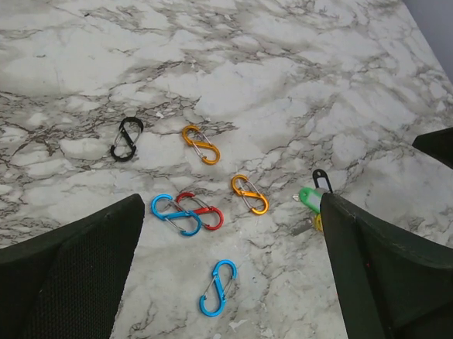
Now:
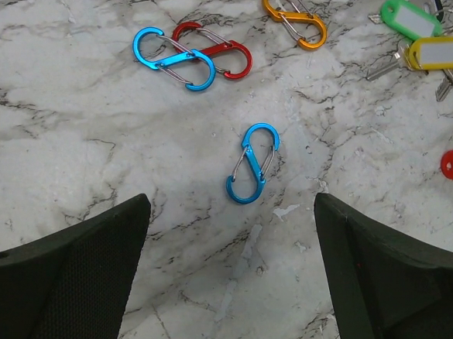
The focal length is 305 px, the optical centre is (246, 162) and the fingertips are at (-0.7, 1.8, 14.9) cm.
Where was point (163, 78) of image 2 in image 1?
[167, 225]
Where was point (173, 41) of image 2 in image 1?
[176, 203]
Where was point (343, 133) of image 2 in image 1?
[276, 269]
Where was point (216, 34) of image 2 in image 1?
[202, 201]
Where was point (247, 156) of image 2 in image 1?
[215, 281]
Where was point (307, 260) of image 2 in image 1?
out of view
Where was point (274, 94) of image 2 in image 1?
[234, 241]
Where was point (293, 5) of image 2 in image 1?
[248, 187]
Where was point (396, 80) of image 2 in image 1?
[309, 236]
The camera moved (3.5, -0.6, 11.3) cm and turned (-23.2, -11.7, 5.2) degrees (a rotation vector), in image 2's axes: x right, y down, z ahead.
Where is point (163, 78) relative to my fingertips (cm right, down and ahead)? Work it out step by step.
Match in image 1: (167, 225)
Lens distortion: small
Without the rotation = (167, 225) rotated by (23.2, 11.7, -5.2) degrees = (232, 103)
Shift in x = 232 - 163 = 69 px
Pixels from centre = 232 - 246 = -14 px
Depth = (focal length · move right - pixels from centre · move ahead) / shift = (305 · 3.5 - (-14) · 11.3) / 69 = (1067.5 - (-158.2)) / 69 = 1225.7 / 69 = 17.8 cm
Right of the camera = (x - centre x) · depth / focal length = (163 - 246) · 17.8 / 305 = -4.8 cm
Down from the camera = (y - centre y) · depth / focal length = (78 - 162) · 17.8 / 305 = -4.9 cm
From the fingertips = (right, down, depth) - fingertips = (-4.8, -4.9, 17.8) - (-0.7, 1.8, 14.9) = (-4.1, -6.7, 2.9) cm
Is that point where the fingertips would close? no
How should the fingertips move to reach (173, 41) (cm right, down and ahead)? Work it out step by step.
Match in image 1: (176, 203)
Lens distortion: small
Without the rotation = (176, 203) rotated by (23.2, 11.7, -5.2) degrees = (238, 81)
Shift in x = 238 - 173 = 65 px
Pixels from centre = 238 - 246 = -8 px
Depth = (focal length · move right - pixels from centre · move ahead) / shift = (305 · 3.5 - (-8) · 11.3) / 65 = (1067.5 - (-90.4)) / 65 = 1157.9 / 65 = 17.8 cm
Right of the camera = (x - centre x) · depth / focal length = (173 - 246) · 17.8 / 305 = -4.3 cm
Down from the camera = (y - centre y) · depth / focal length = (41 - 162) · 17.8 / 305 = -7.1 cm
From the fingertips = (right, down, depth) - fingertips = (-4.3, -7.1, 17.8) - (-0.7, 1.8, 14.9) = (-3.6, -8.9, 2.9) cm
Is that point where the fingertips would close? no
